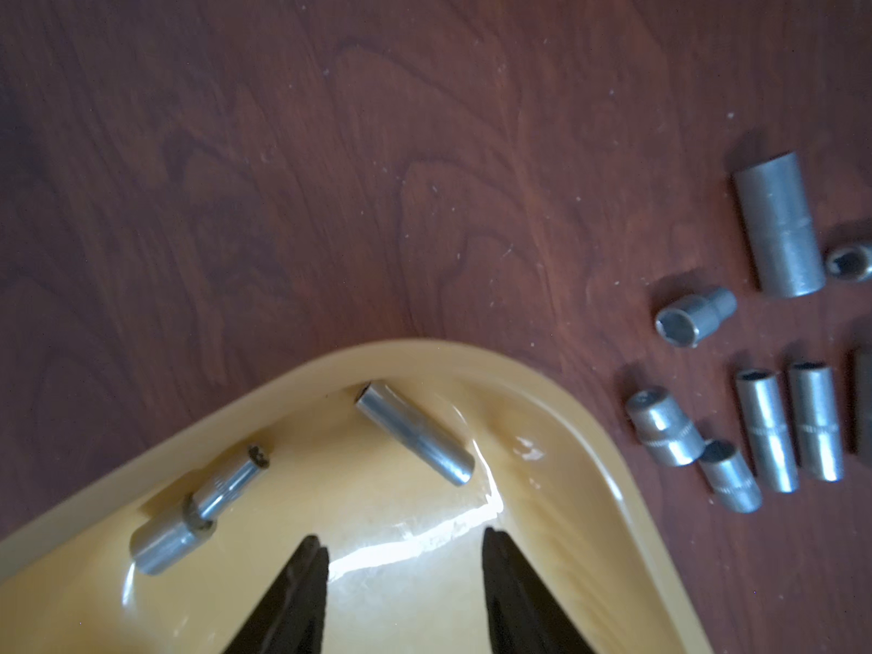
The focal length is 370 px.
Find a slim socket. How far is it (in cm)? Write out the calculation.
Pixel: (756, 382)
Endpoints: (753, 369), (781, 492)
Size in pixels = √((781 - 753)² + (492 - 369)²) = 126 px
Actual size ≈ 5.2 cm
Distance = focal length · actual size / size in pixels = 370 · 5.2 / 126 = 15.3 cm
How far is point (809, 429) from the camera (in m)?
0.153
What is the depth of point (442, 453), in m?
0.130
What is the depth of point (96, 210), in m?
0.121
